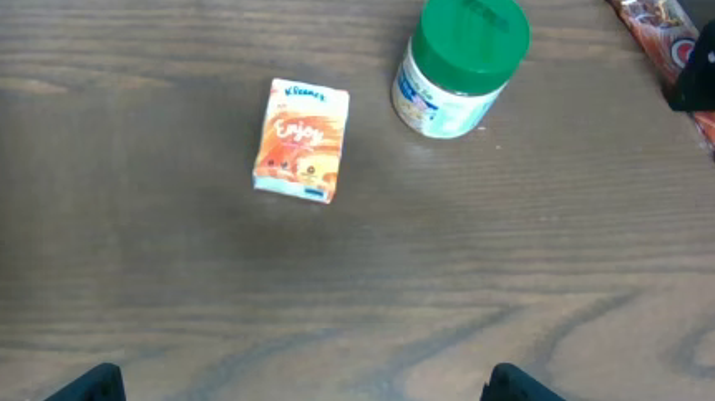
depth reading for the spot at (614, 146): 407 mm.
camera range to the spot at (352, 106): 387 mm.
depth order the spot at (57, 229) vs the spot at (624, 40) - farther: The spot at (624, 40).
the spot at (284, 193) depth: 347 mm.
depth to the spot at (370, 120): 386 mm.
